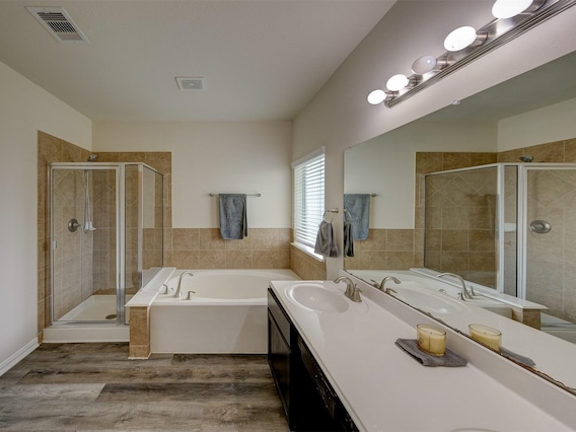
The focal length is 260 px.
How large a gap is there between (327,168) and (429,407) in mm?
1925

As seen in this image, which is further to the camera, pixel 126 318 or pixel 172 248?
pixel 172 248

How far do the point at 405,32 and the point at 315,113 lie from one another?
130 centimetres

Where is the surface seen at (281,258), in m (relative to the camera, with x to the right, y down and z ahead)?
(-0.10, 0.57, 3.55)

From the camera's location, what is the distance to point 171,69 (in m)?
2.16

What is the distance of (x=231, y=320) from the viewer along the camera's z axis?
2386mm

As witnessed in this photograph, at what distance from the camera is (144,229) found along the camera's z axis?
2710 mm

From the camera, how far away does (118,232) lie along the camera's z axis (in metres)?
2.62

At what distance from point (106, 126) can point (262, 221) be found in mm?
2364

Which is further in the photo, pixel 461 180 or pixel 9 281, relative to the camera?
pixel 9 281

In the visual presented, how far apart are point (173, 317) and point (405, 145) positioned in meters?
2.31

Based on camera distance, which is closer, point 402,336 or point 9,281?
point 402,336

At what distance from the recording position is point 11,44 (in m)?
1.80

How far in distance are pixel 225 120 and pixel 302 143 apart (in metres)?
1.11

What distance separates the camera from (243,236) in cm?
345

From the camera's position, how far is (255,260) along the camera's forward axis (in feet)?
11.5

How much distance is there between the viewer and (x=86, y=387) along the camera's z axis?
1901 millimetres

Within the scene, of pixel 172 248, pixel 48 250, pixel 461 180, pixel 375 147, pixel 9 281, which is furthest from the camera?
pixel 172 248

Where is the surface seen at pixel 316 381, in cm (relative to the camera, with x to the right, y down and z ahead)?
(11, 67, 106)

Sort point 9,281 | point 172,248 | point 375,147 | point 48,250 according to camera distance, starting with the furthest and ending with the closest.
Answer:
point 172,248
point 48,250
point 9,281
point 375,147

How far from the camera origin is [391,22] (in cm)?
154

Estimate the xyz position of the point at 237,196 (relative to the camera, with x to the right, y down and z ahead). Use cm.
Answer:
(-67, -26, 342)

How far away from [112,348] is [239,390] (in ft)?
4.63
